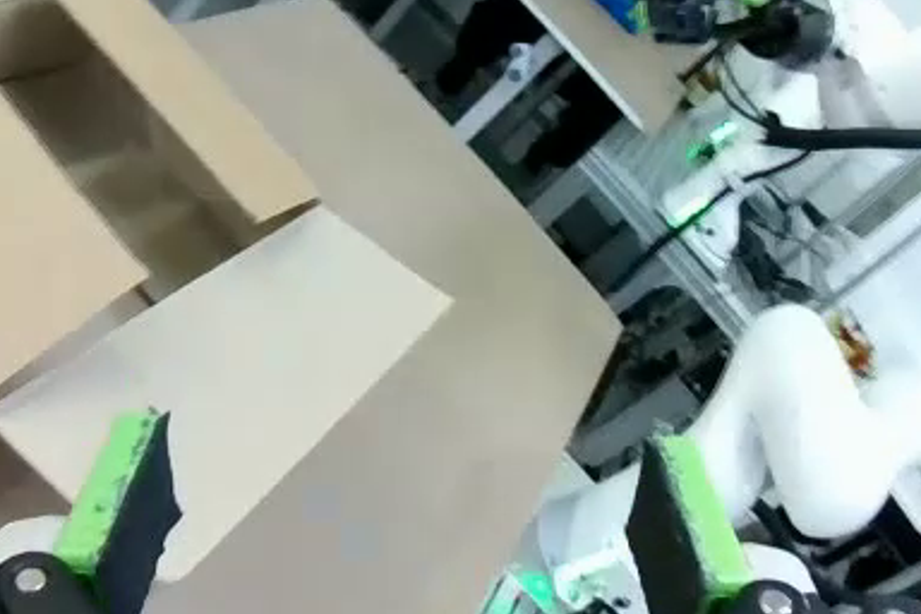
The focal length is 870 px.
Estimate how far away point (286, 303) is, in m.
0.579
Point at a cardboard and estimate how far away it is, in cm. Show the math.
Position in the image: (274, 346)
Endpoints: (163, 306), (309, 451)
Apparent span = sqrt((309 - 163)^2 + (451 - 306)^2) = 206 px
Actual span: about 12.4 cm
Distance = focal length * actual span / apparent span = 870 * 12.4 / 206 = 52.4 cm
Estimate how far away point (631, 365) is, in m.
2.172
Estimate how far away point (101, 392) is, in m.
0.453
